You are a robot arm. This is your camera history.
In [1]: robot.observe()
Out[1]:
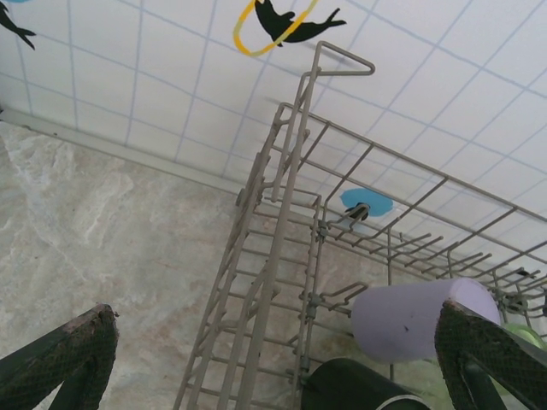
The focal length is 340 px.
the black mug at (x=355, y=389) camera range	11 inches
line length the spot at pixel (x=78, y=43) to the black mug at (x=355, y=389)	18 inches
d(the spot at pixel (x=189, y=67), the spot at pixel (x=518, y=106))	15 inches
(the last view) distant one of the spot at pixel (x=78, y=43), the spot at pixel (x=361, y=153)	the spot at pixel (x=361, y=153)
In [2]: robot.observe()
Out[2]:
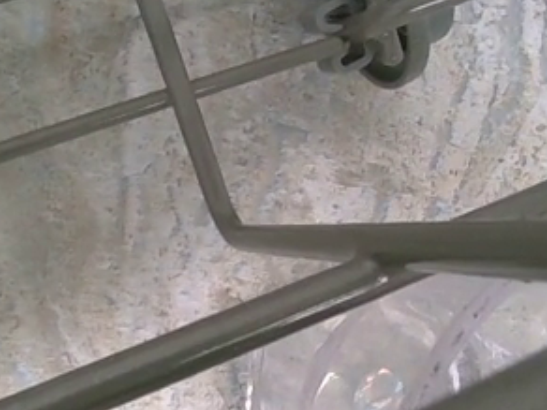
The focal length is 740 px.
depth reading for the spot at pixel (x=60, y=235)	6 inches
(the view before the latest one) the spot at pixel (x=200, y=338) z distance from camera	14 inches
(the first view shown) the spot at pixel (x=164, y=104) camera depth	17 inches
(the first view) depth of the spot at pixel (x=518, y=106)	15 inches
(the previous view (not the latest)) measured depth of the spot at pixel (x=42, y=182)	16 inches
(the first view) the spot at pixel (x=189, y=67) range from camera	15 inches
